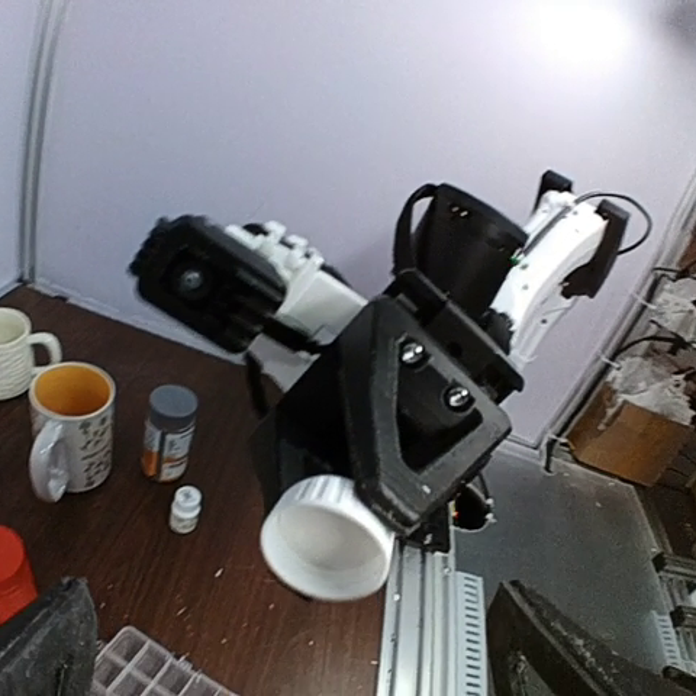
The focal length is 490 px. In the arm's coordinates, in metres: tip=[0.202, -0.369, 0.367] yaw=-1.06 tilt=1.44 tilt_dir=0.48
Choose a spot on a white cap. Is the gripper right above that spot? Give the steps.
White cap: pixel (325, 544)
Where the gripper would land: below the picture
Gap right in the picture ≈ 0.005 m
Gap up in the picture ≈ 0.015 m
Picture right, in the arm's axes = (cos(yaw), sin(yaw)) = (cos(-1.06), sin(-1.06)) = (0.489, -0.872)
Picture up, in the arm's axes = (-sin(yaw), cos(yaw)) = (0.872, 0.489)
Move = gap right × picture right + gap up × picture up = 0.005 × (0.489, -0.872) + 0.015 × (0.872, 0.489) = (0.016, 0.003) m
New position = tip + move = (0.202, -0.369) + (0.016, 0.003) = (0.218, -0.366) m
Distance to move = √(0.016² + 0.003²) = 0.016 m
Lined up (within 0.02 m)? 0.016 < 0.02, so yes
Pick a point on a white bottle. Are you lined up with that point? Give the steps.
White bottle: pixel (186, 500)
Where the gripper would land: below the picture
Gap right in the picture ≈ -0.038 m
Gap up in the picture ≈ 0.276 m
Picture right, in the arm's axes = (cos(yaw), sin(yaw)) = (cos(-1.06), sin(-1.06)) = (0.489, -0.872)
Picture up, in the arm's axes = (-sin(yaw), cos(yaw)) = (0.872, 0.489)
Move = gap right × picture right + gap up × picture up = -0.038 × (0.489, -0.872) + 0.276 × (0.872, 0.489) = (0.222, 0.168) m
New position = tip + move = (0.202, -0.369) + (0.222, 0.168) = (0.424, -0.201) m
Distance to move = √(0.222² + 0.168²) = 0.278 m
Lined up (within 0.02 m)? 0.278 ≥ 0.02, so no
